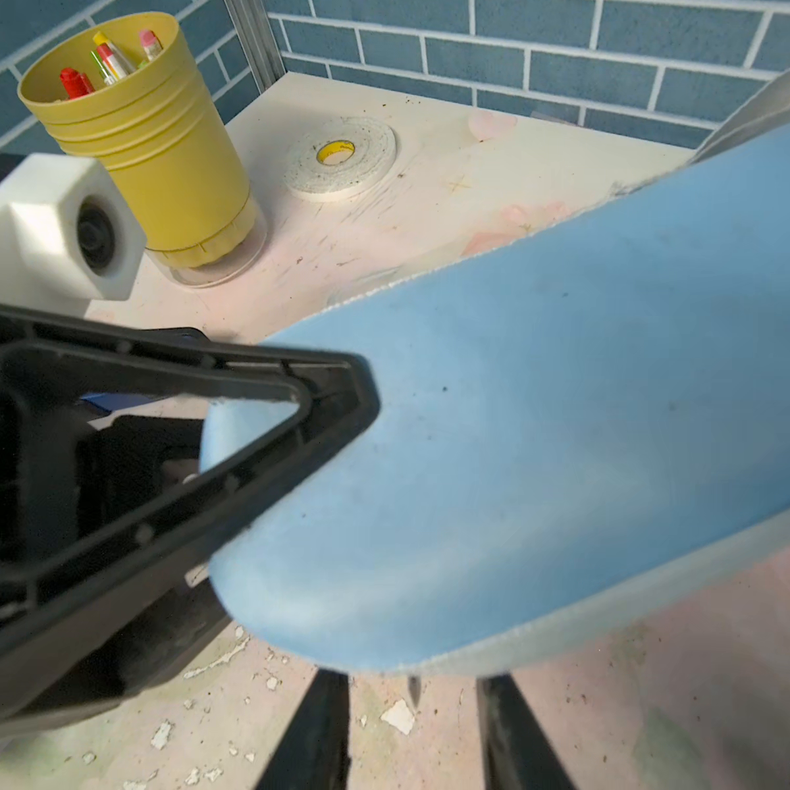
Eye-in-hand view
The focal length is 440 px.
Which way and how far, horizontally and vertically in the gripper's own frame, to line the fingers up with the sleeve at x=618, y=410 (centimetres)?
To center the sleeve at x=618, y=410 on the tool axis, the gripper moves 4.4 centimetres to the right and 4.7 centimetres up.
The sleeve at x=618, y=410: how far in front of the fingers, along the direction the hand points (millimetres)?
19 millimetres or so.
